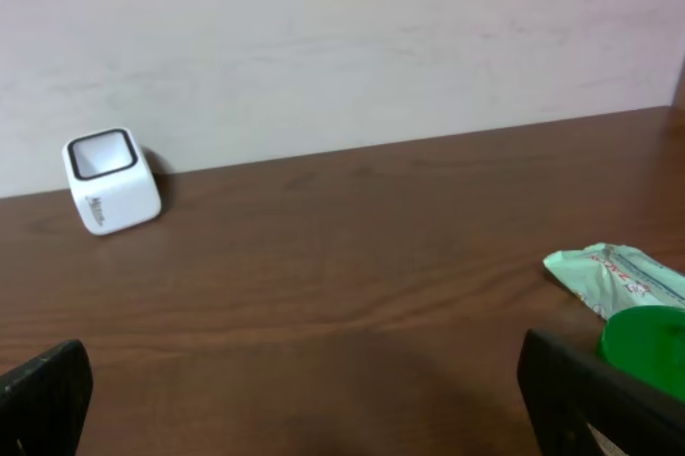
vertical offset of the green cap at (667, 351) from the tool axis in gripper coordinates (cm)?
In gripper coordinates, the vertical correction needed to align with the green cap at (667, 351) is 5.9 cm down.
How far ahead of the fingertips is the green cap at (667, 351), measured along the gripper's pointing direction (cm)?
Approximately 7.3 cm.
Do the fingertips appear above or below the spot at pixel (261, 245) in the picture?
The fingertips appear below the spot at pixel (261, 245) in the picture.
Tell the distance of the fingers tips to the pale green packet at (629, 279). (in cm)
29.9 cm in a straight line.
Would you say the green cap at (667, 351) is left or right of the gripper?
Hmm, right.
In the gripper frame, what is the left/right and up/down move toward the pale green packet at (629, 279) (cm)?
The gripper should go 22.6 cm right and 8.7 cm down.
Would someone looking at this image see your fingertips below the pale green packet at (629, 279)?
Yes.
